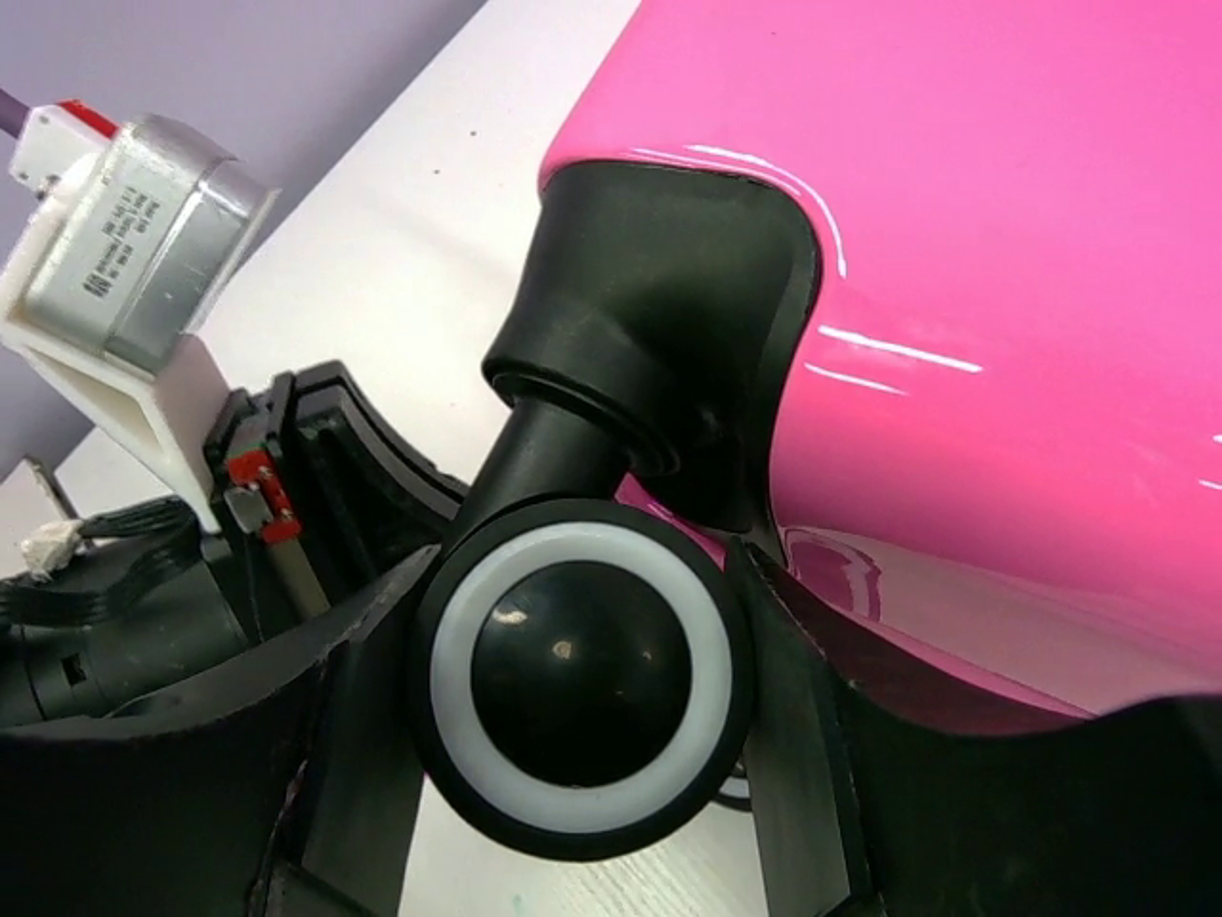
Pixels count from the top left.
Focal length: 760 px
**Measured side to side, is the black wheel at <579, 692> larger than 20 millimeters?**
yes

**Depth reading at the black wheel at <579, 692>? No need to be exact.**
111 millimeters

